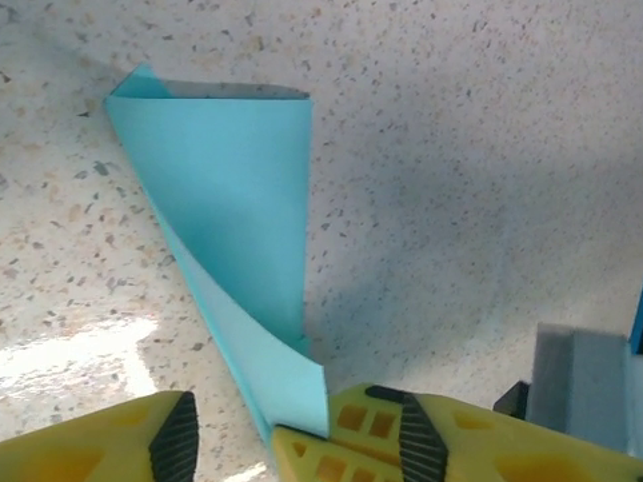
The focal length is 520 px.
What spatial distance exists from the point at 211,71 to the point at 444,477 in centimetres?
13.8

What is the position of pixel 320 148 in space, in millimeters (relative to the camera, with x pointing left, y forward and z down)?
(0, 206, -37)

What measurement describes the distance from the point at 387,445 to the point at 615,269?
0.402 meters

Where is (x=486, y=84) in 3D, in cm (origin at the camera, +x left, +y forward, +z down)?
(-8.6, 27.5, -8.2)

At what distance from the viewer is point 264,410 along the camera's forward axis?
202 millimetres

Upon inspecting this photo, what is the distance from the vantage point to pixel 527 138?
320 mm

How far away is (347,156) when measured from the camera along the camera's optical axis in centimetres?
21.7

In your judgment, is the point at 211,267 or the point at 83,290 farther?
the point at 211,267

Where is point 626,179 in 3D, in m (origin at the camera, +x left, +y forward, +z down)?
(-0.264, 0.460, -0.053)

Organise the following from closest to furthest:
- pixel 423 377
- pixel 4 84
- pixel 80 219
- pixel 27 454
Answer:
pixel 27 454
pixel 4 84
pixel 80 219
pixel 423 377

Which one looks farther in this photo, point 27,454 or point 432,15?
point 432,15

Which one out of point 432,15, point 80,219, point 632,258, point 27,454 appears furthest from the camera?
point 632,258

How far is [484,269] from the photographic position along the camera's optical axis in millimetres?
323

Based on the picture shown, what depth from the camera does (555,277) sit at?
0.404m

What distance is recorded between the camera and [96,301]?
0.157m

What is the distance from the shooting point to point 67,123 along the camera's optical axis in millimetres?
138

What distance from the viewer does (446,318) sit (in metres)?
0.306

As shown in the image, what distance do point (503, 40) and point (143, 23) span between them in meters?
0.202

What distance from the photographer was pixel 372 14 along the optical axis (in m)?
0.207

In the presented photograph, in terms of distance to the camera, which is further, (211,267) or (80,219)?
(211,267)

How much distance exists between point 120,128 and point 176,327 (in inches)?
2.80

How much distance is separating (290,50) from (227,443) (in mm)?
155

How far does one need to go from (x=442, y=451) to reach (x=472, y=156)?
0.766 ft
